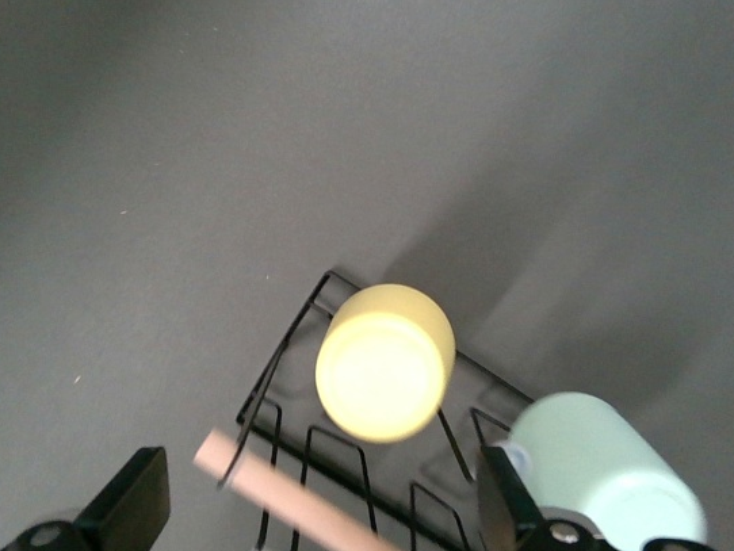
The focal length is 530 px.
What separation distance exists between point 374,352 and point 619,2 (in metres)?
0.300

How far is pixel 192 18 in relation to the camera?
34.4 cm

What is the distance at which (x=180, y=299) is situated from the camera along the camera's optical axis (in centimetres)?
36.9

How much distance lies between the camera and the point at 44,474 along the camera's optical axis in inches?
15.08

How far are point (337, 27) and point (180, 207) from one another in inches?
6.37

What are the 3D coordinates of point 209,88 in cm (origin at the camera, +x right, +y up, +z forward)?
(-10.7, 12.6, 35.0)

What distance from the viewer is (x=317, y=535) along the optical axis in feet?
0.653

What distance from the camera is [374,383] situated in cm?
22.3

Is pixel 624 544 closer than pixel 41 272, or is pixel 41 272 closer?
pixel 624 544

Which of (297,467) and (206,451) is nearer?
(206,451)

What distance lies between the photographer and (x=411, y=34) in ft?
1.150

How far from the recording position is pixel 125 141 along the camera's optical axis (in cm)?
35.3

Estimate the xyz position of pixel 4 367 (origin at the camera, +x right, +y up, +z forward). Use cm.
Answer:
(-26.7, -6.8, 37.1)

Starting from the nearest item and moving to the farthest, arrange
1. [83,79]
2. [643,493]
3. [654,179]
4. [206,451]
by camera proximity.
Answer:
[206,451]
[643,493]
[83,79]
[654,179]

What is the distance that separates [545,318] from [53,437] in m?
0.374

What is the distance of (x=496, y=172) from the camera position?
36.5cm

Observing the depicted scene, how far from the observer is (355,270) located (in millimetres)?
371

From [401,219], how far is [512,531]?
269 millimetres

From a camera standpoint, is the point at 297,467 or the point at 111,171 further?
the point at 297,467

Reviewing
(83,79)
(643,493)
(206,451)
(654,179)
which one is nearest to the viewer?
(206,451)

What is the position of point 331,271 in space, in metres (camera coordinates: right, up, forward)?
(-0.026, 0.003, 0.370)

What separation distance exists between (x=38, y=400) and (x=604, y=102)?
456 mm

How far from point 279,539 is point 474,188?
0.981 ft
